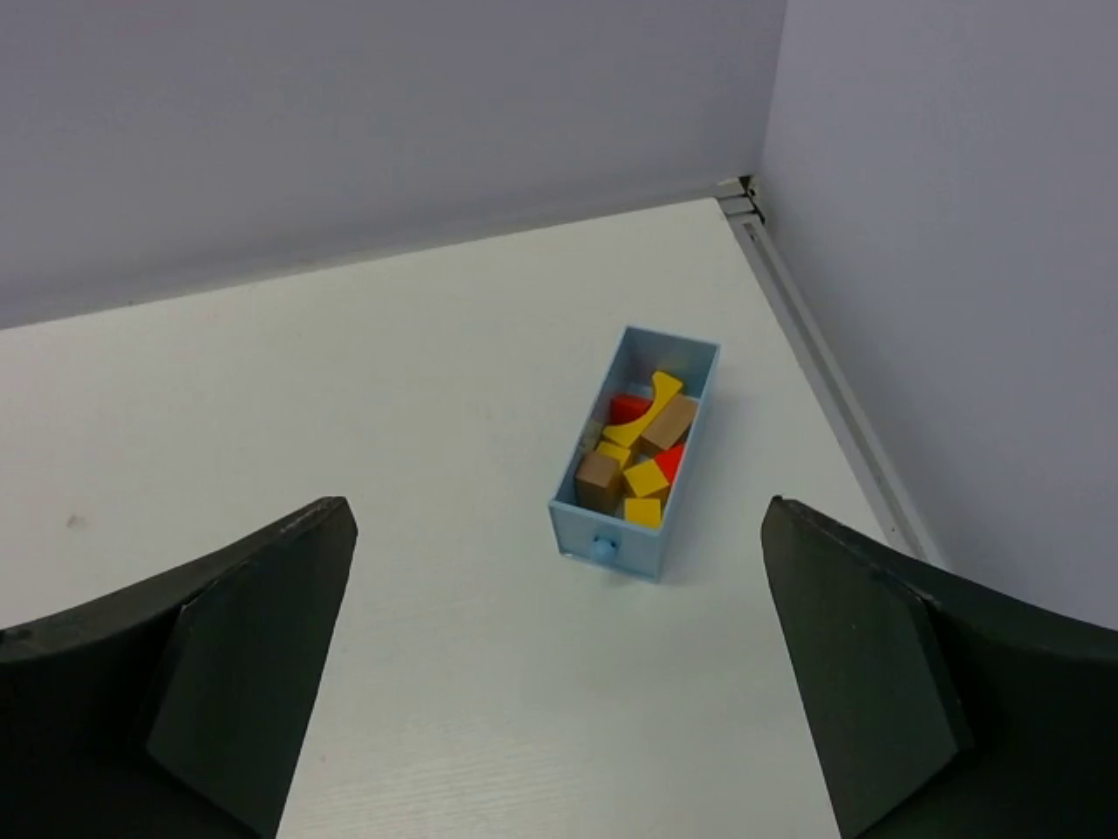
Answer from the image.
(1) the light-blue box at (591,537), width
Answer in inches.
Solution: about 3.2 inches
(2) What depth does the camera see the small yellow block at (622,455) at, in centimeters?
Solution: about 50.6 centimeters
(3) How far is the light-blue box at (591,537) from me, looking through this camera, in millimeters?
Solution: about 456 millimeters
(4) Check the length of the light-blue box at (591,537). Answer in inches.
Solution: about 7.2 inches
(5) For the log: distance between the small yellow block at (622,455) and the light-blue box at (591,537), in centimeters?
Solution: about 7.6 centimeters
